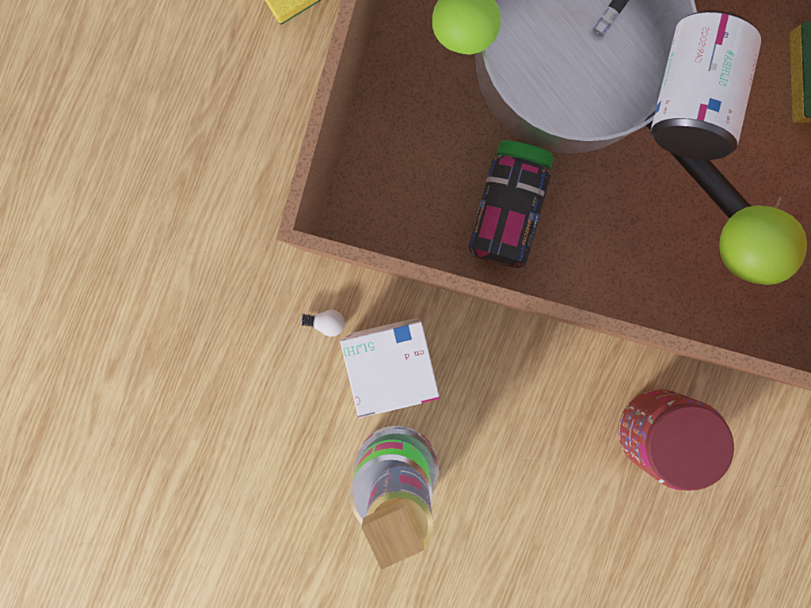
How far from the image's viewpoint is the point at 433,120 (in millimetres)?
1138

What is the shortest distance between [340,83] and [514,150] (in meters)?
0.201

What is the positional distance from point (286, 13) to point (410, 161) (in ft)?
0.628

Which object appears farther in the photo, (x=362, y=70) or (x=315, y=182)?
(x=362, y=70)

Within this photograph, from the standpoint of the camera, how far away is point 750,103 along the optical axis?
1.137 m

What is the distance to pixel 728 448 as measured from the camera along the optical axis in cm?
101.1

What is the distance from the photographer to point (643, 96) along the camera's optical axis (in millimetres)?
1133

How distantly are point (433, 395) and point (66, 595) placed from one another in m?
0.472

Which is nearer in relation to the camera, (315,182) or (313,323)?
(315,182)

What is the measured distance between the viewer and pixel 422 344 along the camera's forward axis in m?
0.954

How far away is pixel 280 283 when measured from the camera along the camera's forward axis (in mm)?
1142

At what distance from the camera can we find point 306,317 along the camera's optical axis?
112.4 cm

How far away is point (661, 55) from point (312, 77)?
1.164 ft

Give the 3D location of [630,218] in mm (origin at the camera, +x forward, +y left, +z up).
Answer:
(1138, -229, 87)

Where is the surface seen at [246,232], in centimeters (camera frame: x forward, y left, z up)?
(114.1, 16.2, 7.3)

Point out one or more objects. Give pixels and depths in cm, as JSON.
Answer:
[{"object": "block", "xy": [392, 533], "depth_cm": 82.9}, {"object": "bulb", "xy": [325, 322], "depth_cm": 111.7}]

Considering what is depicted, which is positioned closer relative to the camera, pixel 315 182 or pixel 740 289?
pixel 315 182

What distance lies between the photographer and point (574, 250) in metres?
1.139
